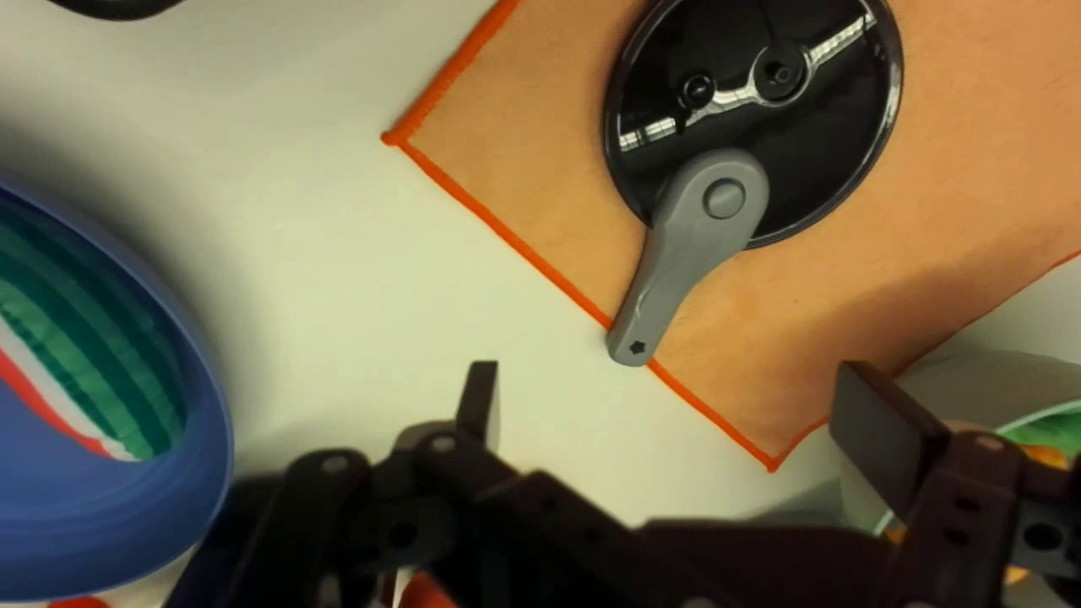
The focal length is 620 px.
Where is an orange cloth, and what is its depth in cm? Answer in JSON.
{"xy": [958, 220], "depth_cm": 29.1}
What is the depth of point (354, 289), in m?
0.287
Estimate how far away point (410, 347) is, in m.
0.306
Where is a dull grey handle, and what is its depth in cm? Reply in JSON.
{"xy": [711, 205], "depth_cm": 25.4}
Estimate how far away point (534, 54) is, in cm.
23.9
